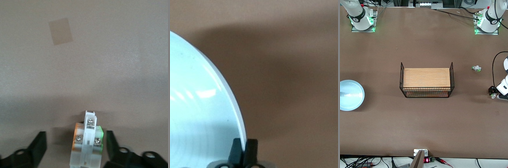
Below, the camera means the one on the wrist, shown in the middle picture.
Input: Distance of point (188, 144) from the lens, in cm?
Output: I'd say 18.0 centimeters.
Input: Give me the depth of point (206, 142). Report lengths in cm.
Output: 17.5 centimeters, roughly.
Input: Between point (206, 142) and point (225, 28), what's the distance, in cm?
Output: 19.5 centimeters or so.
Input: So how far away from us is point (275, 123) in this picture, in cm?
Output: I'd say 36.4 centimeters.
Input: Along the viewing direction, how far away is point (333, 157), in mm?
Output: That's 371 millimeters.
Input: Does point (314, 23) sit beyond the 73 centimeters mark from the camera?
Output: Nope
